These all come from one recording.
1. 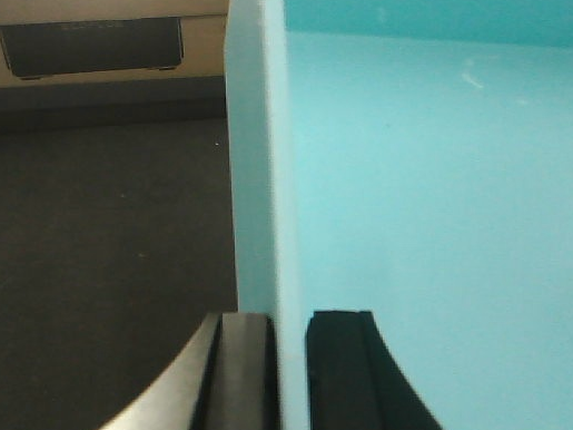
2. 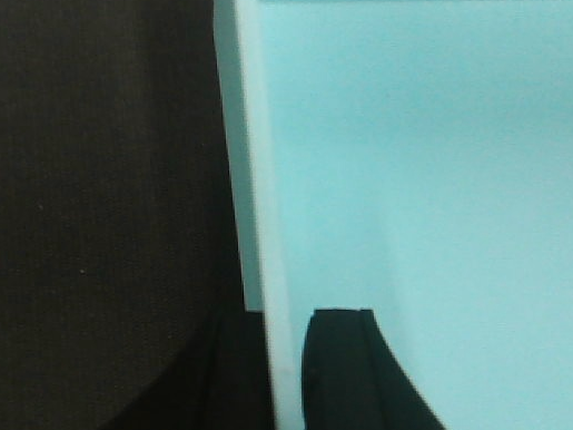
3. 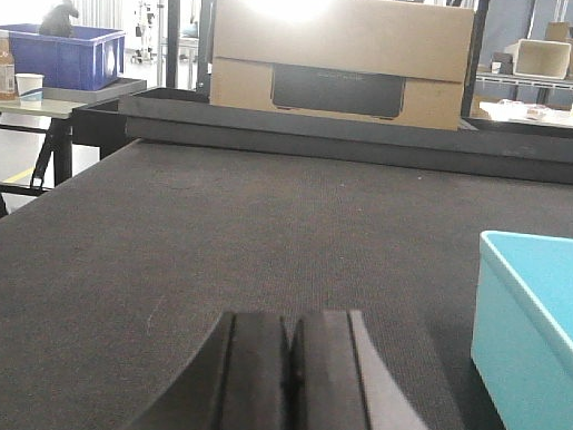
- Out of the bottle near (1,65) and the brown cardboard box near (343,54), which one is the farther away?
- Of the bottle near (1,65) and the brown cardboard box near (343,54), the one farther from the camera is the bottle.
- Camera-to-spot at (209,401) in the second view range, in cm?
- The spot at (209,401) in the second view is at a depth of 8.0 cm.
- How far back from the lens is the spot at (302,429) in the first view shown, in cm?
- The depth of the spot at (302,429) in the first view shown is 8.8 cm.
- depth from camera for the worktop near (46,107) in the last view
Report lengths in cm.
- The worktop near (46,107) in the last view lies at roughly 160.0 cm from the camera.
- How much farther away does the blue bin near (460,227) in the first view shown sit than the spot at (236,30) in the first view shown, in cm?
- Behind the spot at (236,30) in the first view shown, at a greater camera distance, sits the blue bin near (460,227) in the first view shown, by 3.7 cm.
